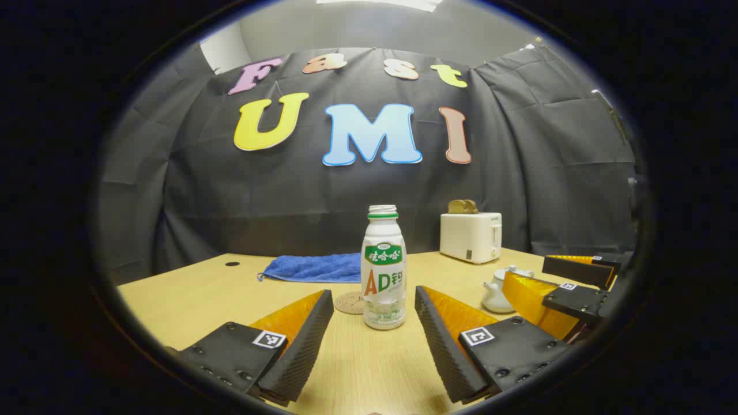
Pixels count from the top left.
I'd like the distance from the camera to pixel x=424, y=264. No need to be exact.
573 millimeters.
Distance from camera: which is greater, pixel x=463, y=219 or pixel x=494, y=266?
Pixel x=463, y=219.
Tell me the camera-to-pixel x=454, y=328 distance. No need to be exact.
76 millimeters.
